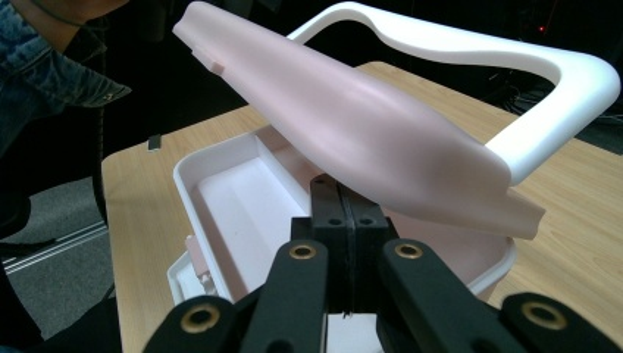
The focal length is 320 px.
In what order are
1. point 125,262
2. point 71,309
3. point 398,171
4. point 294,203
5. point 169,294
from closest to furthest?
point 398,171, point 294,203, point 169,294, point 125,262, point 71,309

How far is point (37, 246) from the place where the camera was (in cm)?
134.2

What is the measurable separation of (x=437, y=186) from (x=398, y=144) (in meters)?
0.015

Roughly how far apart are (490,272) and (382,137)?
0.421ft

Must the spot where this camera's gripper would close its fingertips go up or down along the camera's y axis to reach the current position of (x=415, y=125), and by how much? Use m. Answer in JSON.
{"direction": "up", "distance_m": 0.018}

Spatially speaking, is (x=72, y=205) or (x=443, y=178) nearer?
(x=443, y=178)

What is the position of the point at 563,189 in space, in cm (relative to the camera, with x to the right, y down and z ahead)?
(29.9, 1.5, 37.5)

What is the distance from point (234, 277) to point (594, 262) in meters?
0.332

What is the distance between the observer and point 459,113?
0.522 m

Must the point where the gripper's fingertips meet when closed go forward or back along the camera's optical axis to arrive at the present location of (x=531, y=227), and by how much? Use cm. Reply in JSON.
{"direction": "forward", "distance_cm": 3.0}

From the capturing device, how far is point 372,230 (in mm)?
79

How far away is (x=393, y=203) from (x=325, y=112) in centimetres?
2.9

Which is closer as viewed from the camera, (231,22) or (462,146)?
(462,146)

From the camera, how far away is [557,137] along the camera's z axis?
0.102 m

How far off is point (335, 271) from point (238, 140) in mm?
223

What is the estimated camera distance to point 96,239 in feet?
4.452

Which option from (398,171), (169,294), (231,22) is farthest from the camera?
(169,294)

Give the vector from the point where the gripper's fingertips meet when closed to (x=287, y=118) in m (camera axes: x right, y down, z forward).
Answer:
(-0.016, -0.024, -0.018)

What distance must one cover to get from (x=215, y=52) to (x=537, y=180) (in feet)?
1.325

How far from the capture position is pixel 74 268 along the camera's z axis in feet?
4.098

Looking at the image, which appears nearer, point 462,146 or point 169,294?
point 462,146

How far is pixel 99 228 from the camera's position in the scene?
1.397 meters

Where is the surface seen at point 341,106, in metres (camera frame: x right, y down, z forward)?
(0.008, -0.018, 0.081)

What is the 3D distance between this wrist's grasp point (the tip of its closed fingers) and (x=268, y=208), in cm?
14.7

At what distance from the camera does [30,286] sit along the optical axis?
121.2 cm

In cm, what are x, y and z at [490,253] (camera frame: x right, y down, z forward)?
(10.4, 4.5, 18.5)

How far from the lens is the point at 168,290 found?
0.322m
